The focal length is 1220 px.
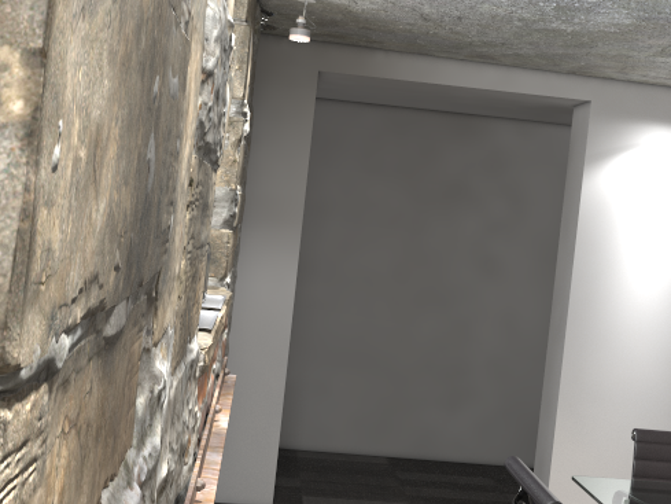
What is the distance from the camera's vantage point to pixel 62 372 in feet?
2.53

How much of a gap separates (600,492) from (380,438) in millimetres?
3898

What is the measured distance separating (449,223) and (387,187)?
1.36 ft

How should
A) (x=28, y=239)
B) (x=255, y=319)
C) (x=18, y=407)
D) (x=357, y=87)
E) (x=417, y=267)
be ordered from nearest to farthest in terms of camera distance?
(x=28, y=239)
(x=18, y=407)
(x=255, y=319)
(x=357, y=87)
(x=417, y=267)

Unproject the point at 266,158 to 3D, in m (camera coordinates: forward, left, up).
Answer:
(5.60, 0.31, 0.43)

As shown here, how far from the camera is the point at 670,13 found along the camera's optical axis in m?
3.91

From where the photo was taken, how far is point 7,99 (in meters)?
0.57

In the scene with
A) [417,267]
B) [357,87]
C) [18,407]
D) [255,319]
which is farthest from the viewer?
[417,267]

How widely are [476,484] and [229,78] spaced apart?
4.46 meters

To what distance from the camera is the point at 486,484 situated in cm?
656

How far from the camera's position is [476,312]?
707 cm

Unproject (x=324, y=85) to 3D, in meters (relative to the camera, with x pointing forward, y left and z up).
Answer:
(6.25, 0.05, 0.85)

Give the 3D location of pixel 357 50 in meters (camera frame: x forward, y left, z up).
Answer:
(5.61, -0.10, 0.93)

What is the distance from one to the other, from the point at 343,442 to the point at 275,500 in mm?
1309

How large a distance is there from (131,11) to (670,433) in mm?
3011

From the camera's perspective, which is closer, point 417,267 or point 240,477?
point 240,477

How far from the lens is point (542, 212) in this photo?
23.2ft

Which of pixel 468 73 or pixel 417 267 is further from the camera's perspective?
pixel 417 267

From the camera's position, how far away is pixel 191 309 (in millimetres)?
2165

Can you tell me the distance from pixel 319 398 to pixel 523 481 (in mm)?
4356

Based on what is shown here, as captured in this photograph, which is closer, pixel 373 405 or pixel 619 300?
pixel 619 300

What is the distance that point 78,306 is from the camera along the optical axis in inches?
30.6

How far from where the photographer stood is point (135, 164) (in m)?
0.97
